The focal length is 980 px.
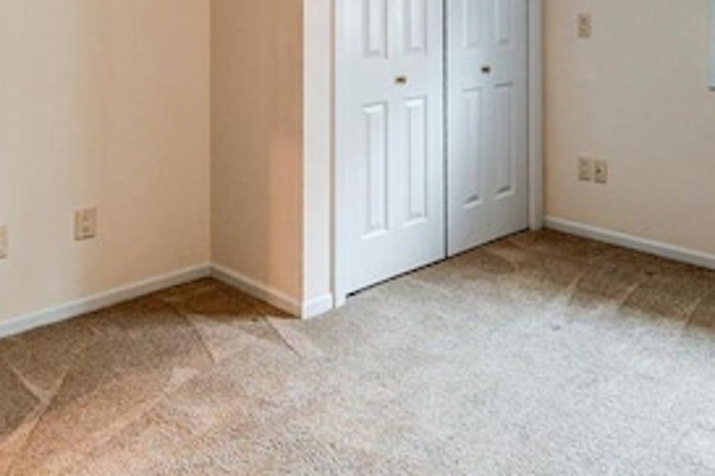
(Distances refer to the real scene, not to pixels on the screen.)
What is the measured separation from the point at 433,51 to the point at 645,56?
1.01 meters

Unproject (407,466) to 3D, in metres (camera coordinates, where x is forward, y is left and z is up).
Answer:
(2.73, -0.14, -0.63)

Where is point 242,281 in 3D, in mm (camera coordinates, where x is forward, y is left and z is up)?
(4384, 470, -182)

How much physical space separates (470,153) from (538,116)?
20.2 inches

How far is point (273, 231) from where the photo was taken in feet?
13.7

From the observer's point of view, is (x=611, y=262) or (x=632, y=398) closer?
(x=632, y=398)

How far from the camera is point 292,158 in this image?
4.03 metres

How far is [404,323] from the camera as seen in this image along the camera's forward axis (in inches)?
154

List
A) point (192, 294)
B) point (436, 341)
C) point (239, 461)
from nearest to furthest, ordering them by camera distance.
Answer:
point (239, 461) → point (436, 341) → point (192, 294)

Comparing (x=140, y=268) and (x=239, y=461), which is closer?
(x=239, y=461)

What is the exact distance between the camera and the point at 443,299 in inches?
164

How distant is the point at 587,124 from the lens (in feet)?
15.9

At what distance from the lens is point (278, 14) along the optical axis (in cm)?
401

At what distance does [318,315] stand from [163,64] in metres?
1.24

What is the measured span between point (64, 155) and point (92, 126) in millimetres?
160

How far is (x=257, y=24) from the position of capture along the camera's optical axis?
413cm

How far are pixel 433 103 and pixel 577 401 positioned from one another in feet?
6.26

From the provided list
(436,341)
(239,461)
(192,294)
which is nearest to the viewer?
(239,461)

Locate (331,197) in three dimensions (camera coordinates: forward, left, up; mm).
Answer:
(4106, 93, 167)

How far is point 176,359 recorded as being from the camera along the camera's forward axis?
365 cm

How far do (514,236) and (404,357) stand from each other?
5.51ft

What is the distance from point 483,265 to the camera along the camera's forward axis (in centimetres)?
460
